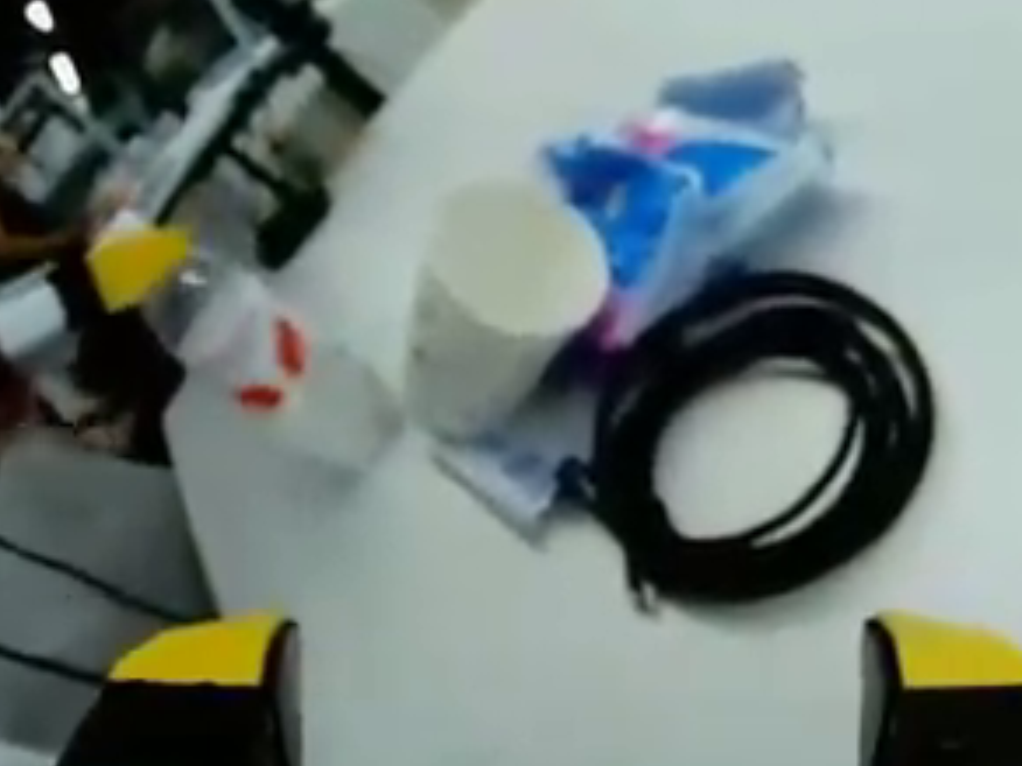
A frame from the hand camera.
> The white paper cup @ (509, 288): how long (m)? Reply in plain English.
I'd say 0.092 meters.
